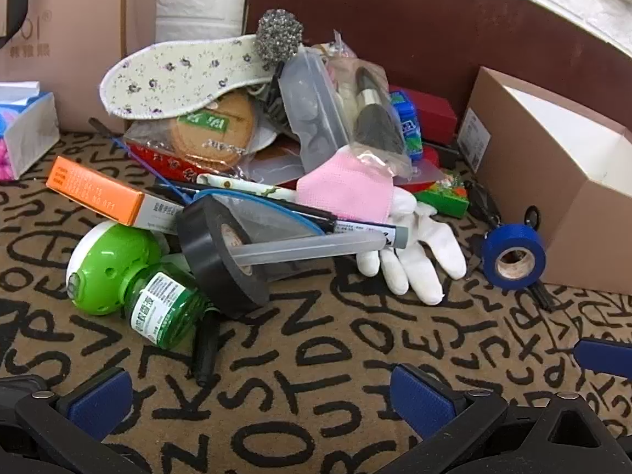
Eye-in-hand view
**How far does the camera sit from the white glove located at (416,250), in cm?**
31.3 centimetres

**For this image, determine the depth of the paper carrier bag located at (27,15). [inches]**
12.1 inches

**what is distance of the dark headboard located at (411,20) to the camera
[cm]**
40.5 centimetres

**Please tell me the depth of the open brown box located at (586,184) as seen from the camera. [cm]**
24.4 centimetres

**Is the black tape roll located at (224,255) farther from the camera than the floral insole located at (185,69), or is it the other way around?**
the floral insole

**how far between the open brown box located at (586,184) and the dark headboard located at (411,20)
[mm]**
295 millimetres

